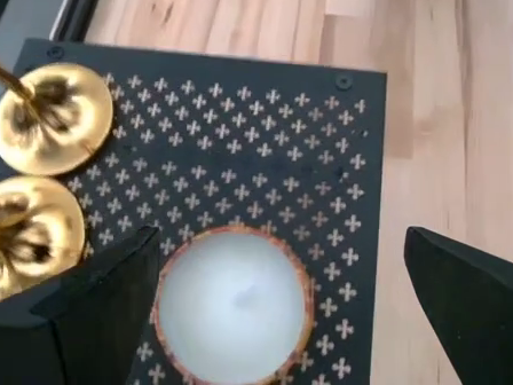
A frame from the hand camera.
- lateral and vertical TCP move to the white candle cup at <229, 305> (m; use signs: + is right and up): (-0.019, -0.035)
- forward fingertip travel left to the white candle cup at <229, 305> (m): 0.017
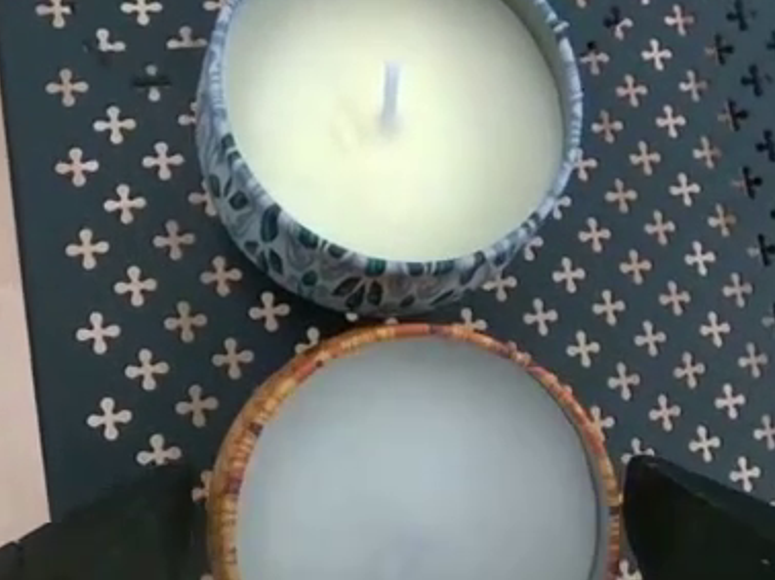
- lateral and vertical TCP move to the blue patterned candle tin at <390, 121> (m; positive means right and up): (-0.004, 0.056)
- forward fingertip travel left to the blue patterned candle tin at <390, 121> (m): 0.016
